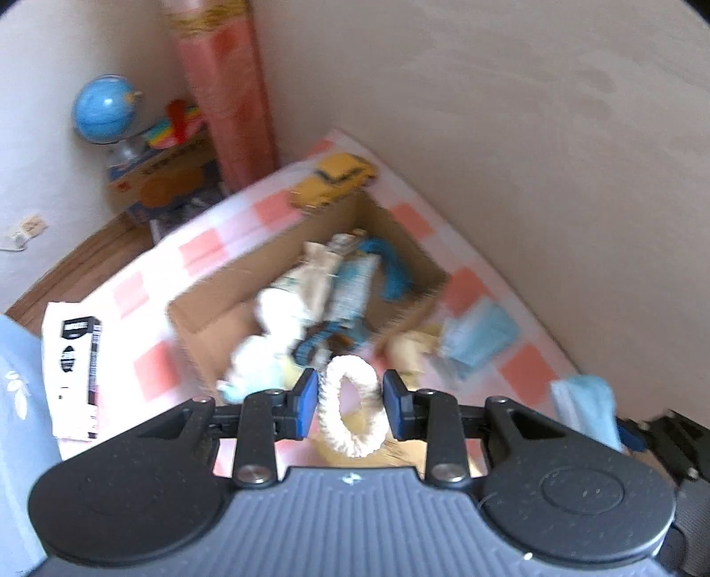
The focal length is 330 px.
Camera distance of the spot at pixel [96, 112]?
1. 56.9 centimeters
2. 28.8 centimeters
1

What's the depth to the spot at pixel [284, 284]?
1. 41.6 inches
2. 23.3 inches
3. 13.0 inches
3

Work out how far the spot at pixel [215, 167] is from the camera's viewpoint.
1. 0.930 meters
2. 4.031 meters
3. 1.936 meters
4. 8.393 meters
1

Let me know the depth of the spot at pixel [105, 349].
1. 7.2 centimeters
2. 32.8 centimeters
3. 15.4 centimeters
2

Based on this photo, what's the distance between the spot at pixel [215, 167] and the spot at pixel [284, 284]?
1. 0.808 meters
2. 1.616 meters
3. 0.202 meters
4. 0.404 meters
1

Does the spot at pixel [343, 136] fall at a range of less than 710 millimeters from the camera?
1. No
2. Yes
2

